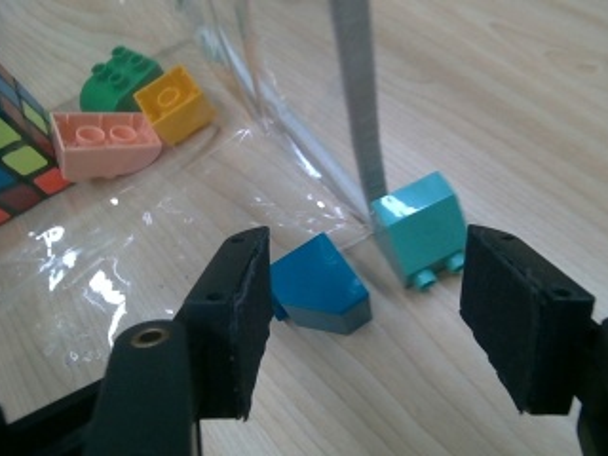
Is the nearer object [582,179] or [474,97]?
[582,179]

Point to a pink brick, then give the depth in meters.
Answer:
(105,143), 0.222 meters

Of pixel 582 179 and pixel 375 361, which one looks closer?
pixel 375 361

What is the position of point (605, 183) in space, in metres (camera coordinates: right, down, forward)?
(0.140, -0.021, 0.182)

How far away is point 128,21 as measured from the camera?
309 mm

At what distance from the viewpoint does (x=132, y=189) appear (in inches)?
9.08

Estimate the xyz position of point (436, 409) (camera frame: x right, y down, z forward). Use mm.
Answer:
(50, 69, 152)

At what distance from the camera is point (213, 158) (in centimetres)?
23.1

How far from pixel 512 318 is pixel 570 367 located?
13 millimetres

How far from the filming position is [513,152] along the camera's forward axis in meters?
0.199

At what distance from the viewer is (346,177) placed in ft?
0.672

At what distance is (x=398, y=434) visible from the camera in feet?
0.496

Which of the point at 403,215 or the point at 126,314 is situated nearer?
the point at 403,215

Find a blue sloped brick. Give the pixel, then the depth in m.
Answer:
[320,284], 0.152 m

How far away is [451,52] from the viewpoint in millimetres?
238

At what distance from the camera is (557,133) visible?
0.199 metres

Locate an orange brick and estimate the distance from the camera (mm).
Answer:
[175, 103], 223 mm

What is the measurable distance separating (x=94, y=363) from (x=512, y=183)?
208 millimetres

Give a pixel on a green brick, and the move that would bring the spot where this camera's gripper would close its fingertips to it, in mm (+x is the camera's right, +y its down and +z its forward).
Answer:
[120, 78], offset (-120, -92, 131)

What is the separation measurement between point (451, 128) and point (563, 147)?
0.180 ft

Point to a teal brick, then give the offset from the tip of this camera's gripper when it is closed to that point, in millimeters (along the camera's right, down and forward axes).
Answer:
(418, 228), offset (29, -6, 48)

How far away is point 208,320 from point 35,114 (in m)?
0.220
